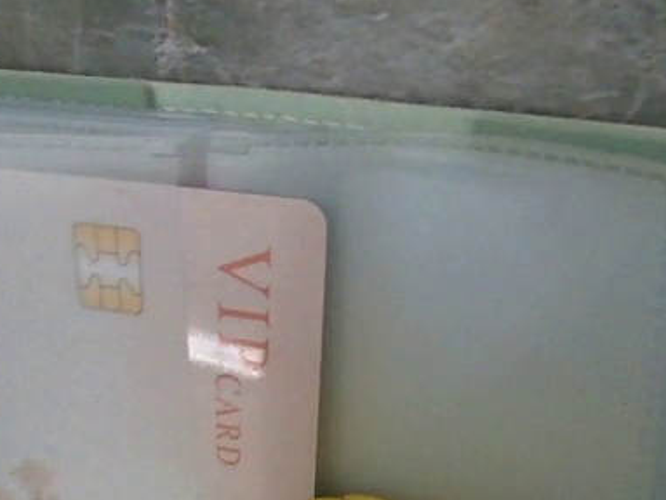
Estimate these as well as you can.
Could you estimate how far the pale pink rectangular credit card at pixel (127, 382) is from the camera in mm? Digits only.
94
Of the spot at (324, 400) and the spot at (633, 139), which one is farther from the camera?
spot at (324, 400)
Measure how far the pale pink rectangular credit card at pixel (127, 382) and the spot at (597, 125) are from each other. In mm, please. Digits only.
68
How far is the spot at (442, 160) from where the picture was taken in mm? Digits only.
76
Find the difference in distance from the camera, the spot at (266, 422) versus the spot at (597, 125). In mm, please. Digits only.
20
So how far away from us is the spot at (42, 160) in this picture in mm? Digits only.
89
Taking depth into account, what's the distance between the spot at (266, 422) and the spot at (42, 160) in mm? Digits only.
45
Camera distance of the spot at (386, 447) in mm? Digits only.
89
